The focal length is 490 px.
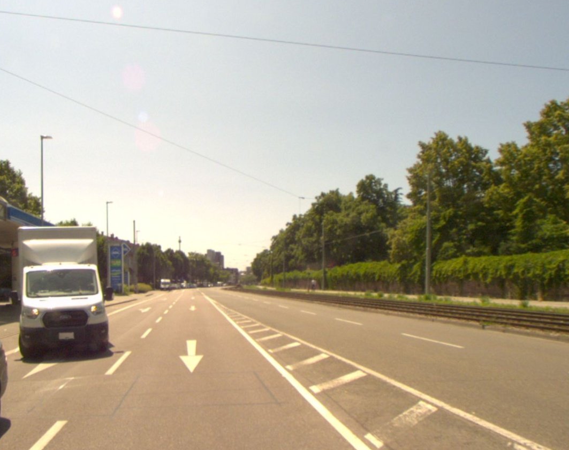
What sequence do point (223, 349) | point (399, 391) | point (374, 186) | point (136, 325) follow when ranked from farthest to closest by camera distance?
point (374, 186) → point (136, 325) → point (223, 349) → point (399, 391)

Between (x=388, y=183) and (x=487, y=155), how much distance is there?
2981cm

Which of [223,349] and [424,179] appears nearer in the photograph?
[223,349]

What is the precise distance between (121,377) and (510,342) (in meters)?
10.4

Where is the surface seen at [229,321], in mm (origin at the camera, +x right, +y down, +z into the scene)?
(-2374, 3998, 19718)

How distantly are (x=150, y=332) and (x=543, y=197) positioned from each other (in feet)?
125

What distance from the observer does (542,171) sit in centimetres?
4388

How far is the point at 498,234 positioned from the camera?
151 ft

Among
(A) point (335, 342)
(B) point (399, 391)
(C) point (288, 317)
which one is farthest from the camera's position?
(C) point (288, 317)

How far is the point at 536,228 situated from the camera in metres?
37.9

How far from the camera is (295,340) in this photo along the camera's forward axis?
13.3 metres

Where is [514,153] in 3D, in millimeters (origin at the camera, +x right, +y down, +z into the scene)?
(17612, -5266, 44933)

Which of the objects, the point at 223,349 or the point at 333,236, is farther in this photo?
the point at 333,236

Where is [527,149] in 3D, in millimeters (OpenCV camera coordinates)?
(18608, -5539, 45144)

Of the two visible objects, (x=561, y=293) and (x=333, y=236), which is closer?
(x=561, y=293)

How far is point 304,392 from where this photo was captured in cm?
718

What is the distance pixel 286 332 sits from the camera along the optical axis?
15330 millimetres

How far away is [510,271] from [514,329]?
19161 millimetres

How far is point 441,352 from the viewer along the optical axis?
1178cm

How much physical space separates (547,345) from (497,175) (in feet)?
123

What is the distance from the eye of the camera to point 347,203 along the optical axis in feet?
254

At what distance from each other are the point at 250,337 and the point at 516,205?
35.9 metres

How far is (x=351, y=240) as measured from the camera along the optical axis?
74.2m
